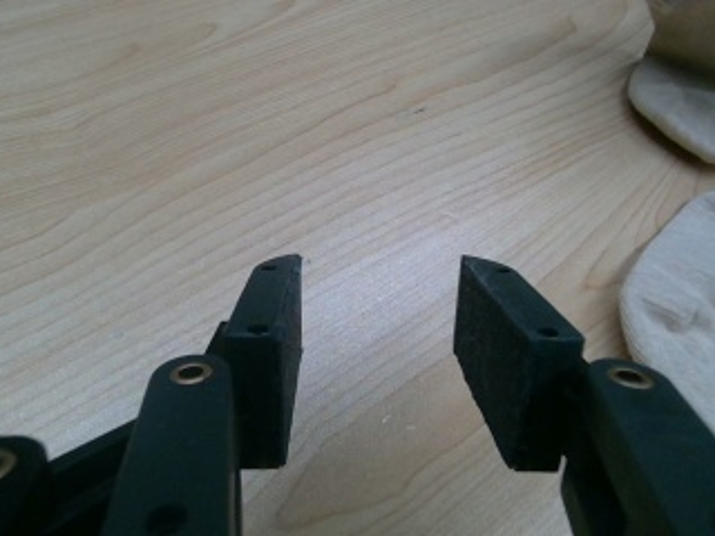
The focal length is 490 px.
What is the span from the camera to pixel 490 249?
0.602 feet

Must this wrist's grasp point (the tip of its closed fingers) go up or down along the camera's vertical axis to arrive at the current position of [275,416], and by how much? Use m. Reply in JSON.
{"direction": "down", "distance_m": 0.022}

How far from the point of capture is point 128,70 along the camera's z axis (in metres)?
0.23

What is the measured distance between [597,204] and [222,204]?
0.495 feet

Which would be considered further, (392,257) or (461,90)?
(461,90)

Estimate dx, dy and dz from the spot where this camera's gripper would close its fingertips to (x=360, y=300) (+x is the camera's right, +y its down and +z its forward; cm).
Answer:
(-0.3, 0.9, 5.3)

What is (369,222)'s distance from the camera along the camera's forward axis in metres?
0.18

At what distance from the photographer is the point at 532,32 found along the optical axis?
278mm

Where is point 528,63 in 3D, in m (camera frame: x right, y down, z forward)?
(0.090, -0.108, 0.259)

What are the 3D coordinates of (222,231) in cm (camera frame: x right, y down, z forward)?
(-5.0, -1.4, 17.6)

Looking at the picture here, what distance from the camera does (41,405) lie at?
5.25 inches

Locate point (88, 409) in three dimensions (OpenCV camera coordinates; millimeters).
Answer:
(-77, 41, 134)

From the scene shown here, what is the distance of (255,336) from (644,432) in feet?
0.17

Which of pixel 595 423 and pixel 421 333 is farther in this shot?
pixel 421 333

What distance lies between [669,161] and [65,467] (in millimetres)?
251

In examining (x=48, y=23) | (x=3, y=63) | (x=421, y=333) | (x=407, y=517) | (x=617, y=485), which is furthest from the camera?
(x=48, y=23)

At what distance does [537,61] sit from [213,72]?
16.8 cm

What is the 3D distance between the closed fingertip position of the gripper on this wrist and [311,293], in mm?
56

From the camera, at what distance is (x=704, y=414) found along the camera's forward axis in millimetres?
153

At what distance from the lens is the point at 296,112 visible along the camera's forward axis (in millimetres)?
219

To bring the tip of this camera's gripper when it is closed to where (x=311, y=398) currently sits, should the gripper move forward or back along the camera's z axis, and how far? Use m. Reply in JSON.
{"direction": "forward", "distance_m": 0.032}

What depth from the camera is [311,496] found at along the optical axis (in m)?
0.13

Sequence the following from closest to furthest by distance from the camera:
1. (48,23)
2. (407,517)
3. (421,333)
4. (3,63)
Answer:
(407,517), (421,333), (3,63), (48,23)

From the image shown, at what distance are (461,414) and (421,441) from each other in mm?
15

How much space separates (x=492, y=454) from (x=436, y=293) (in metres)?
0.06

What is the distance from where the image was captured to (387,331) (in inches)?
6.26

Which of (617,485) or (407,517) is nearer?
(617,485)
